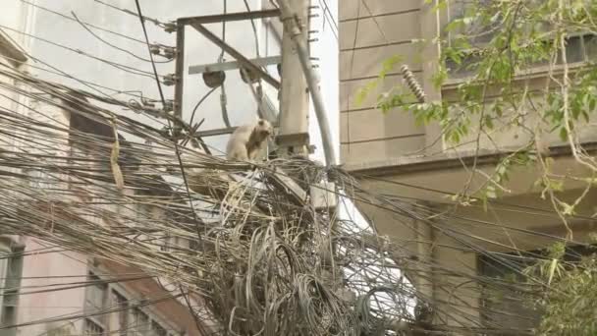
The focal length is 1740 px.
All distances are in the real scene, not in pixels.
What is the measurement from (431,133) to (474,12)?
145 inches

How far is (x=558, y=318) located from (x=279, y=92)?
2.66 m

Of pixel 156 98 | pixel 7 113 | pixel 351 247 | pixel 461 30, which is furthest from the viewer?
pixel 156 98

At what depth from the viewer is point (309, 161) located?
11303mm

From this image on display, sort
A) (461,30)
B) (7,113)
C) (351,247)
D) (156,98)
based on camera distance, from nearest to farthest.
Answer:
(7,113)
(351,247)
(461,30)
(156,98)

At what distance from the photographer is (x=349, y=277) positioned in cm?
1100

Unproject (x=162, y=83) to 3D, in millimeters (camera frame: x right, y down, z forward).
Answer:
(-1342, -838, 17178)

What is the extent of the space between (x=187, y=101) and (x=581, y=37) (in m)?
7.62

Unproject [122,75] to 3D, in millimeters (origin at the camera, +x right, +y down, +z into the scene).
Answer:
(-2349, -1237, 23198)

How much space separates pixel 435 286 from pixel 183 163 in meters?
2.23

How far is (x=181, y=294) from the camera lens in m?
10.6

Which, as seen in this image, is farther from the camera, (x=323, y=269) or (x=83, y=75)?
(x=83, y=75)

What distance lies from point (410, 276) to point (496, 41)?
1644mm

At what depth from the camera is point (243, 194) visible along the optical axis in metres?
10.5

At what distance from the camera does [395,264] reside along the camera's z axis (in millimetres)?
11235

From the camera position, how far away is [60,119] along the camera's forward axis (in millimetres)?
17632

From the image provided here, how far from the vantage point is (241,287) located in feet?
31.6

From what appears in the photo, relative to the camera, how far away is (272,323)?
9441mm

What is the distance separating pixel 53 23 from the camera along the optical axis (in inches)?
930

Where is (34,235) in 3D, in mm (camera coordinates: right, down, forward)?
(-1483, 378, 9792)

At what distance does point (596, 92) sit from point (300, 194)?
6.48 feet

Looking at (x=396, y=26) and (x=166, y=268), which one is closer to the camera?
(x=166, y=268)

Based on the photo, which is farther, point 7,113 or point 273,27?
point 273,27
